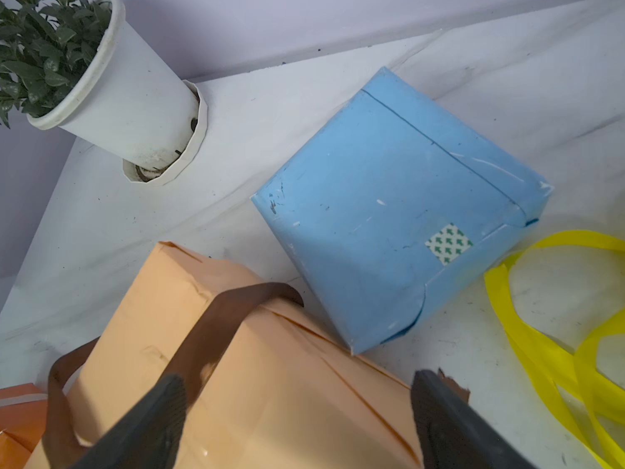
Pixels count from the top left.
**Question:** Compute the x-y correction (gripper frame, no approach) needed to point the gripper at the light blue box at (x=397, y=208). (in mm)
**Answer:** Shift 61 millimetres to the right and 21 millimetres up.

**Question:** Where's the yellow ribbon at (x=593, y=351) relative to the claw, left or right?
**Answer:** That's right.

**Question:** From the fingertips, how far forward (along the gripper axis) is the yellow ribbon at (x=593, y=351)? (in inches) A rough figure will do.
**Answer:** 2 inches along the approach axis.

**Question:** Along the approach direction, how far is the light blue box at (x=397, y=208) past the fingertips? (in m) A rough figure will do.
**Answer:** Approx. 0.10 metres.

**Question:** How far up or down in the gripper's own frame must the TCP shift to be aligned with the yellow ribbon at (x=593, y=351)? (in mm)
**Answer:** The TCP, moving up or down in the gripper frame to center on the yellow ribbon at (x=593, y=351), needs to go 50 millimetres down.

